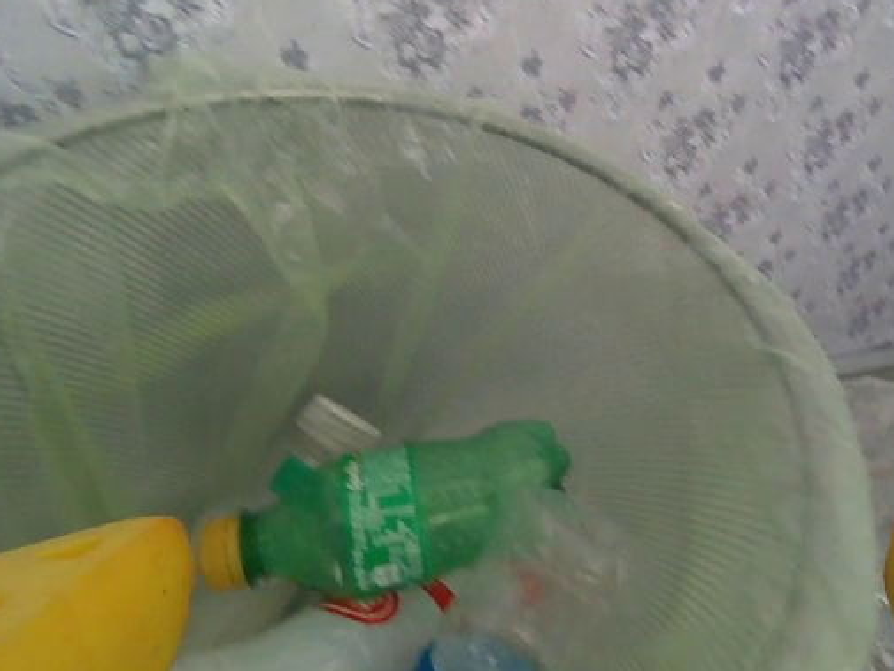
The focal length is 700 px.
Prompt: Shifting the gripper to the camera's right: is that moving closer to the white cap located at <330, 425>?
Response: no

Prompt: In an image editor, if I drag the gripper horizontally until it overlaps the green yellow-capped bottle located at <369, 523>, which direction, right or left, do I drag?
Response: left

